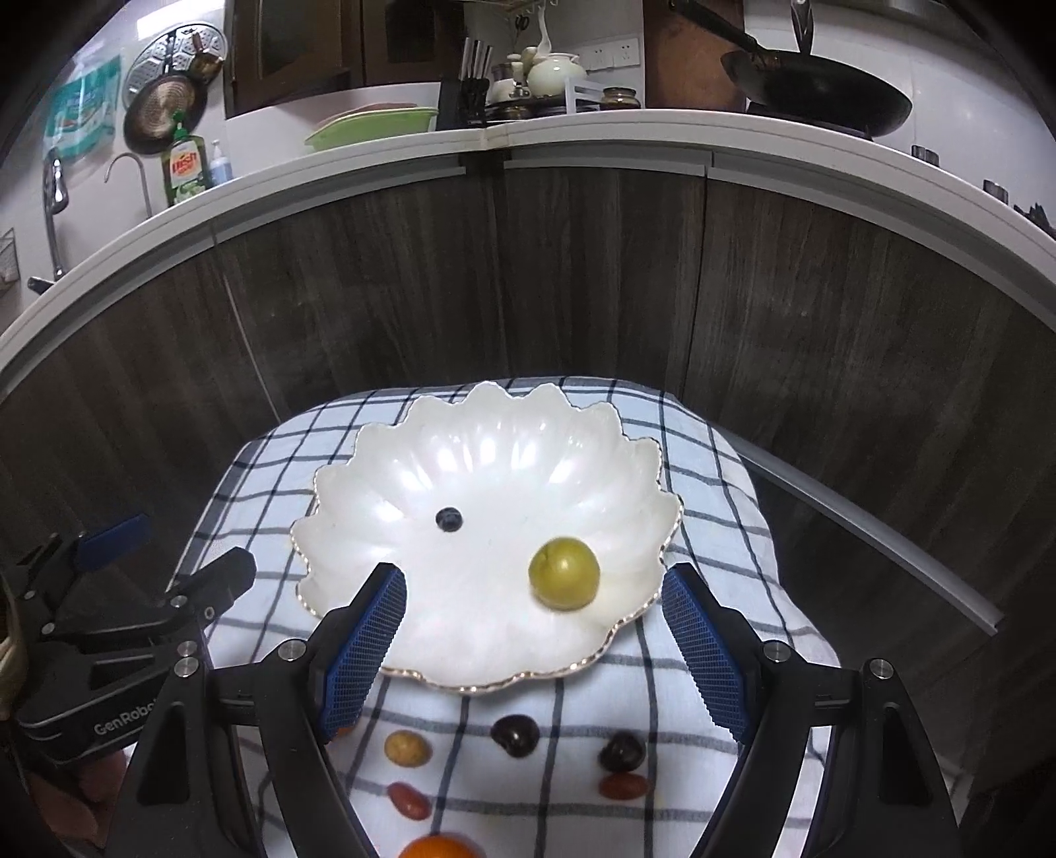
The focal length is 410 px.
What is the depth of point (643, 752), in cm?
18.0
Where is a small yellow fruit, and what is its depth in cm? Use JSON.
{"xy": [408, 748], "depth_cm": 18.5}
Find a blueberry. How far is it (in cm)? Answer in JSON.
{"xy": [449, 519], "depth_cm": 33.0}
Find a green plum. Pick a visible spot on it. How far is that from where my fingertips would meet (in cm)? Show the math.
Where the fingertips would meet: pixel (537, 565), depth: about 12.9 cm
Green plum: pixel (563, 572), depth: about 25.0 cm
Ahead = object depth - fingertip depth = 25.0 - 12.9 = 12.1 cm
Right of the fingertips: about 1.8 cm
Down from the fingertips: about 3.9 cm
Total distance = sqrt(ahead^2 + right^2 + down^2) = sqrt(12.1^2 + 1.8^2 + 3.9^2) = 12.8 cm
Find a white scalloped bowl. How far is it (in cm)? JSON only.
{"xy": [488, 429], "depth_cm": 38.3}
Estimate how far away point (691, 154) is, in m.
0.325
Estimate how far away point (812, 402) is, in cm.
37.2
